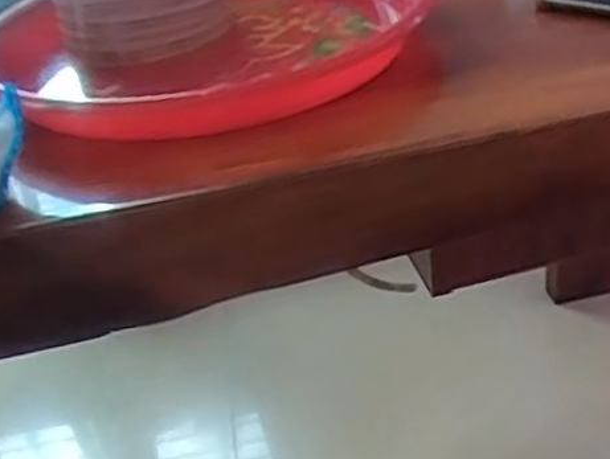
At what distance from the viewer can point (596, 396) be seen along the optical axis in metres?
1.340

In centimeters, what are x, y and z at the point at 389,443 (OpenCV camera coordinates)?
(13.4, 33.9, 125.8)

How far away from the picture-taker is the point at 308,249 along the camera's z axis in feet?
1.405

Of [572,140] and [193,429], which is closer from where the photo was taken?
[572,140]

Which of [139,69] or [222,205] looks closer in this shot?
[222,205]

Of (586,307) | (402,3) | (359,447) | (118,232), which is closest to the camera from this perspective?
(118,232)

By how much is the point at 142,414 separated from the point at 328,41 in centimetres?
106.1

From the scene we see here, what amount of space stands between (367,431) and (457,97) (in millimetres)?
893

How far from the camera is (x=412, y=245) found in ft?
1.435

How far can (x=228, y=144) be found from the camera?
0.442m

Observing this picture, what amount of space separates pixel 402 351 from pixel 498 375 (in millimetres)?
174

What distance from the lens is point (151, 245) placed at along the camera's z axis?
1.354 feet

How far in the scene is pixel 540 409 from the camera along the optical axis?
1315 mm

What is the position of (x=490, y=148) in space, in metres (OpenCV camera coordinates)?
(0.095, -0.041, 0.414)

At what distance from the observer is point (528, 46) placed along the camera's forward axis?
50.8 centimetres

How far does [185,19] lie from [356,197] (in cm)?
21.9

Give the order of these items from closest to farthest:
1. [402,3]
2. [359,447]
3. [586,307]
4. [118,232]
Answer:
[118,232]
[402,3]
[359,447]
[586,307]

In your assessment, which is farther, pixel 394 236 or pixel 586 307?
pixel 586 307

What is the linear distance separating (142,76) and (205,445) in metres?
0.915

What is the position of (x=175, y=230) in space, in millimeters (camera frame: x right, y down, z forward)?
(-64, 1, 410)

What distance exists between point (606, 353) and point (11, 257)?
1.180 metres

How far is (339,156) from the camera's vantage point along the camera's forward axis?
0.413 m

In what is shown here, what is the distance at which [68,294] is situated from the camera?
1.378 ft
